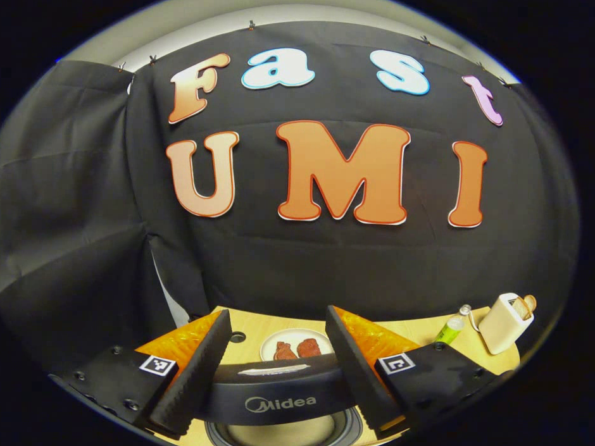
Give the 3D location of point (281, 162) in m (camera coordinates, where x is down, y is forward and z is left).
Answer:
(-0.193, 0.540, 0.042)

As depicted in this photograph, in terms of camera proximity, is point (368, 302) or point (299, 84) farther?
point (368, 302)

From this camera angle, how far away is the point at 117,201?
1.877 ft

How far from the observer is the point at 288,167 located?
21.28 inches

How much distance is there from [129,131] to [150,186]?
0.338 m

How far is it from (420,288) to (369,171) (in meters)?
0.472

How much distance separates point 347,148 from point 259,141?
0.814 feet

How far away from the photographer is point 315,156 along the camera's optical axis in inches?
20.28

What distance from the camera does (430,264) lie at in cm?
54.8

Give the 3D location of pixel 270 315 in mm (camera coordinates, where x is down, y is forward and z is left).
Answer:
(419, 725, 100)

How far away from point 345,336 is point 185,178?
0.730m

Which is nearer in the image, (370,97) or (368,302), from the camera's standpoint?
(370,97)

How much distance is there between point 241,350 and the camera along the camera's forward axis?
469 mm

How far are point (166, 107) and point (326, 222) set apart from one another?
784 millimetres

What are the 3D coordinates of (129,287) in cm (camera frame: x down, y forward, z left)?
(31.4, 59.8, 70.7)

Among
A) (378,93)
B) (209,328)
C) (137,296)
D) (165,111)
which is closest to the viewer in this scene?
(209,328)

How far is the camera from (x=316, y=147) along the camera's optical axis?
50.8 centimetres

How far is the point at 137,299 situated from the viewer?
632 mm

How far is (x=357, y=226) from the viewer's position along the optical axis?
558mm

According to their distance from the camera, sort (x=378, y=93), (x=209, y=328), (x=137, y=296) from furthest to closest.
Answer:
(x=137, y=296) → (x=378, y=93) → (x=209, y=328)

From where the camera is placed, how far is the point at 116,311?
19.36 inches

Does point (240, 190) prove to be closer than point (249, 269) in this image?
Yes

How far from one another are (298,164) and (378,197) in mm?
240
